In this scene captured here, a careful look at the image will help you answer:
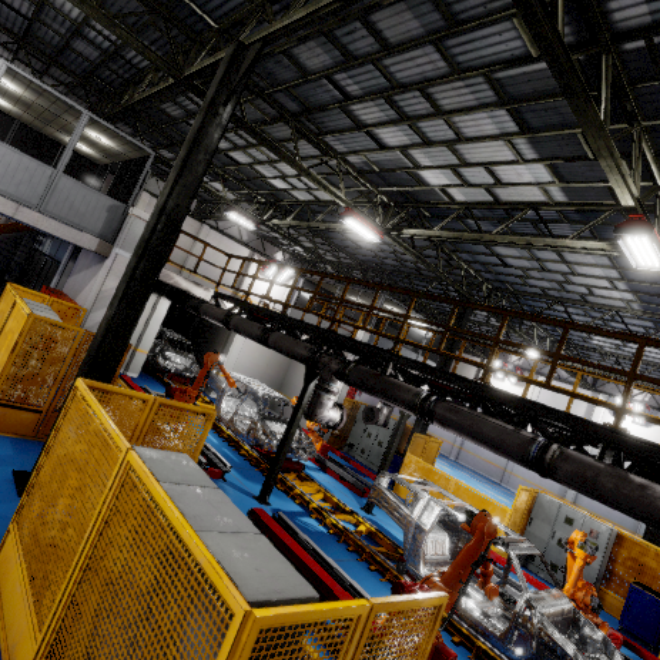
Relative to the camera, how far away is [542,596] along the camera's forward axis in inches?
316

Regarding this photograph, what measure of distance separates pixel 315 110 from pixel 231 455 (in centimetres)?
954

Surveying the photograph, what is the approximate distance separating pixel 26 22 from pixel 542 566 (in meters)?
22.0

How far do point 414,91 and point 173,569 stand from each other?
9.08 metres

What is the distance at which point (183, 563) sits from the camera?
2964mm

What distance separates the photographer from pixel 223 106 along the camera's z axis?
7.46 meters

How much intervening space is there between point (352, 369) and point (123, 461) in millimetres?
5719

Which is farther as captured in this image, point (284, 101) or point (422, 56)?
point (284, 101)

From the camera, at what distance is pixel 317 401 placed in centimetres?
959

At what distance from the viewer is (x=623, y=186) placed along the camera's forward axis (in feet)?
24.5

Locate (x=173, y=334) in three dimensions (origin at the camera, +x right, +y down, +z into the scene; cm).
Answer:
(-711, 12, 2039)

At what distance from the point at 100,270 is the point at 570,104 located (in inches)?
482

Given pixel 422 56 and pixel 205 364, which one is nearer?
pixel 422 56

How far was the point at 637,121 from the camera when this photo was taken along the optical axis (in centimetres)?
734

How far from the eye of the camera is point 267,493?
10573mm

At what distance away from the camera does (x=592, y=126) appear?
6365mm

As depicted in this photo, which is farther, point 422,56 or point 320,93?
point 320,93

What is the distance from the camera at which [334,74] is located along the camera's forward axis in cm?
937

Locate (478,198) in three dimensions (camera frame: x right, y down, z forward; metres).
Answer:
(4.07, -3.67, 12.52)

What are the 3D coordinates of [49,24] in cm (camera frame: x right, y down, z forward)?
(-791, -859, 1193)

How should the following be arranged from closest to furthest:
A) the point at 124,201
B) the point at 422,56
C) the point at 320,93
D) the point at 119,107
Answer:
the point at 422,56, the point at 320,93, the point at 119,107, the point at 124,201

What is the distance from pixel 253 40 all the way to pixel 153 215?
11.2 ft

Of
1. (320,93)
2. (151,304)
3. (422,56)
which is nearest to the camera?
(422,56)
